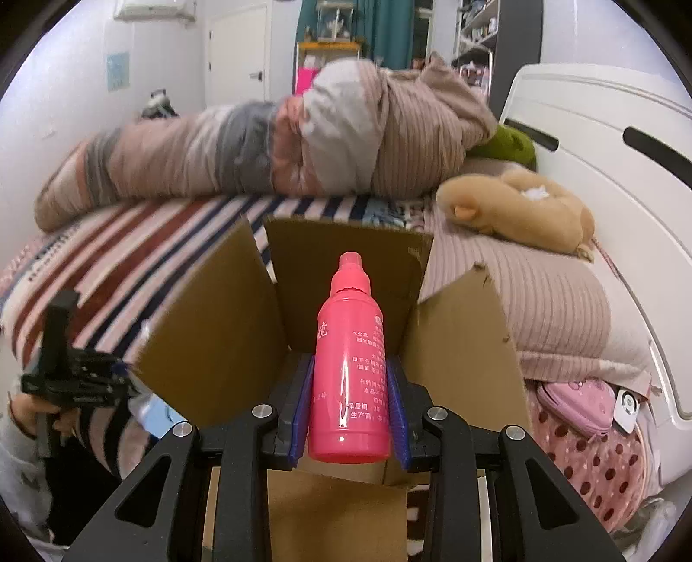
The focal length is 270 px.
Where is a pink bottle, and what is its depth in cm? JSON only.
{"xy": [349, 412], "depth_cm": 8.5}
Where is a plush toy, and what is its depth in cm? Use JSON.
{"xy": [520, 205], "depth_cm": 35.3}
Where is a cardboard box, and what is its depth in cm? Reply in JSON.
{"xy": [215, 356], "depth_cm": 16.7}
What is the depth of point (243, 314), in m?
0.20
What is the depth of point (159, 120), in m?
0.55
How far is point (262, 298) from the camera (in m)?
0.24
